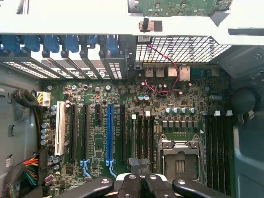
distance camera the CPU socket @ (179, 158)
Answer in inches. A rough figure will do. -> About 11 inches.
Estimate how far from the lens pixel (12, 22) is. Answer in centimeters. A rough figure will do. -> About 13 centimeters.
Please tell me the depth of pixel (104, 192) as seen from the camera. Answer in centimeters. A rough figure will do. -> About 8 centimeters.
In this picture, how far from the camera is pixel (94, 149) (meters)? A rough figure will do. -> About 0.27 meters.
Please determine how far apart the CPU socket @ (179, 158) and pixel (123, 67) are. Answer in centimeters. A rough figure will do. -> About 18 centimeters.
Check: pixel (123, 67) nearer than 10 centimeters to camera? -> No.
